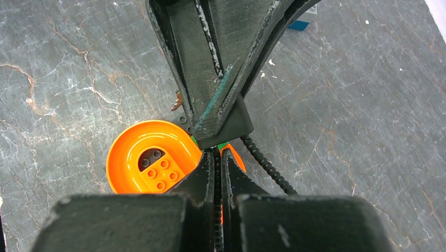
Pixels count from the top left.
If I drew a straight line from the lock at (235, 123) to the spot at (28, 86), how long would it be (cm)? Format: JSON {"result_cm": 27.0}
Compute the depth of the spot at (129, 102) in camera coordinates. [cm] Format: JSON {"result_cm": 27.8}
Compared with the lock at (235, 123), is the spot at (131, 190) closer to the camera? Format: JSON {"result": false}
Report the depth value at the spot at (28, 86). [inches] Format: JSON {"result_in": 10.2}
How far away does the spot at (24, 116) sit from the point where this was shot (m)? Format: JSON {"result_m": 0.252}
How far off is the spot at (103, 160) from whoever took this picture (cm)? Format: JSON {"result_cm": 25.9}
